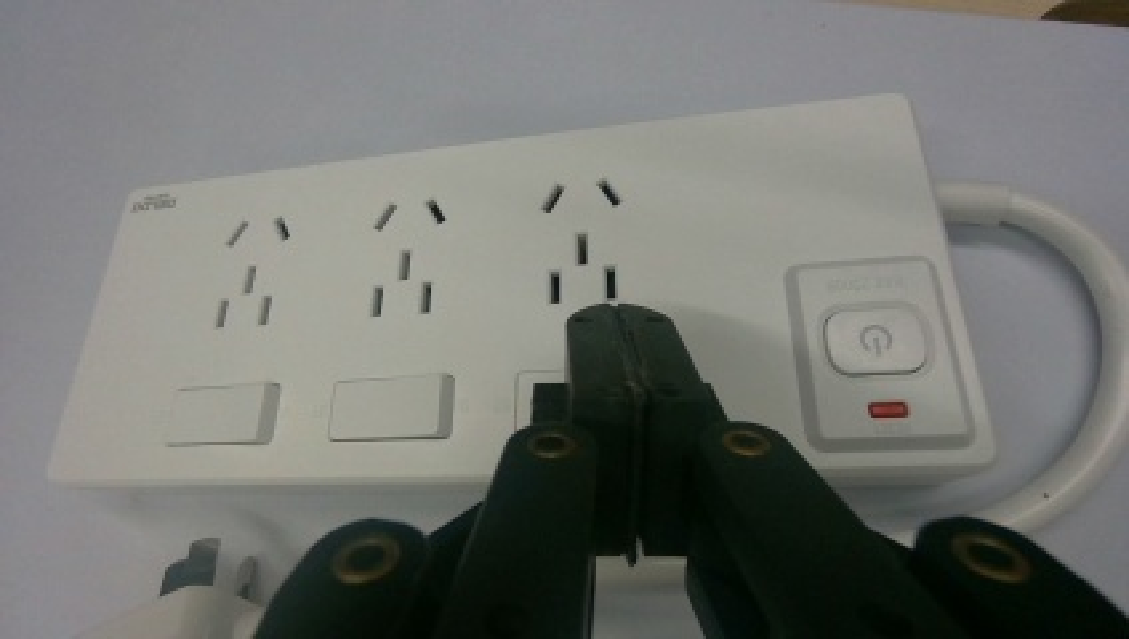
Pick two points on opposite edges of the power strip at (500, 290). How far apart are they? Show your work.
True size ≈ 20.8 cm
Edge pixels: (101, 293), (953, 288)
Size in pixels = sqrt((953 - 101)^2 + (293 - 288)^2) = 852 px
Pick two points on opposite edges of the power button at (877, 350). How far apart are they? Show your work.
True size ≈ 1.3 cm
Edge pixels: (877, 307), (877, 374)
Size in pixels = 374 - 307 = 67 px
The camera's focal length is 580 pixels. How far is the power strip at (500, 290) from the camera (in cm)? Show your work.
Depth = focal length * true size / size in pixels = 580 * 20.8 / 852 = 14.2 cm
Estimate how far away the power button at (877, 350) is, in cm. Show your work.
Depth = focal length * true size / size in pixels = 580 * 1.3 / 67 = 11.3 cm
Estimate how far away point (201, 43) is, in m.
0.224
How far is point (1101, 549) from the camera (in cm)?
11.4
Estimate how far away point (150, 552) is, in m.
0.156
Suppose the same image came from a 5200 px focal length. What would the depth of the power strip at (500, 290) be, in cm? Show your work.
Depth = focal length * true size / size in pixels = 5200 * 20.8 / 852 = 126.9 cm
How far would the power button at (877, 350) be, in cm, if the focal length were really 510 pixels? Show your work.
Depth = focal length * true size / size in pixels = 510 * 1.3 / 67 = 9.9 cm
